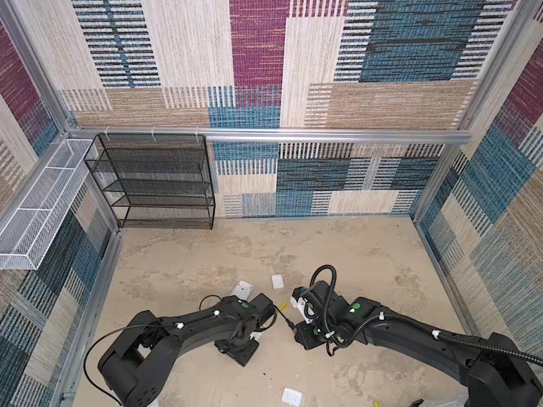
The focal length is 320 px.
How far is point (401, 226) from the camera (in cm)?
121.9
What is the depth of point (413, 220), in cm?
125.7
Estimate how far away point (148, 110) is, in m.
0.923
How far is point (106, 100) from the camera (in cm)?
89.5
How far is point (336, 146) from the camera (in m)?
1.048
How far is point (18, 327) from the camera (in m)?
0.760
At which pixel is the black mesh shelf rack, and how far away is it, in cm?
(150, 182), 112.5 cm
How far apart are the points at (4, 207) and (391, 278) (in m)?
1.102
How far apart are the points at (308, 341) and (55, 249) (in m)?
0.748
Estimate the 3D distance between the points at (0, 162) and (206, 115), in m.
0.531
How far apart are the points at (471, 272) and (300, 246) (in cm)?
54.3
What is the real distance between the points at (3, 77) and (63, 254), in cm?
46.4
